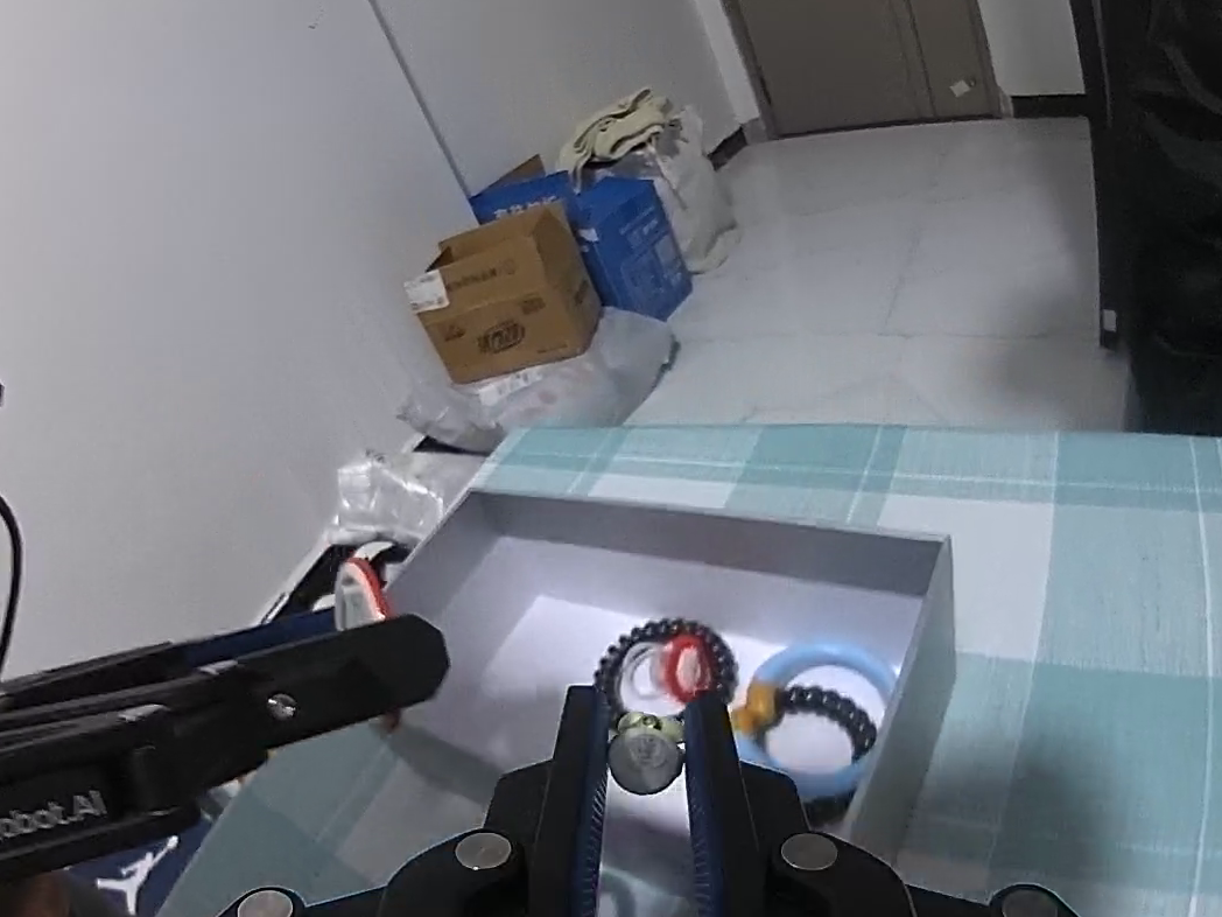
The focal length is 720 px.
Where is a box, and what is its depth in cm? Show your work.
Pixel: (503, 300)
Edge pixels: (425, 328), (586, 268)
Size in pixels = √((586 − 425)² + (328 − 268)²) = 172 px
True size ≈ 29.1 cm
Depth = focal length × true size ÷ size in pixels = 720 × 29.1 ÷ 172 = 121.8 cm
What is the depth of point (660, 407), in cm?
119.8
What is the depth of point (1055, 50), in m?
1.592
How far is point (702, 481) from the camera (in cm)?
33.3
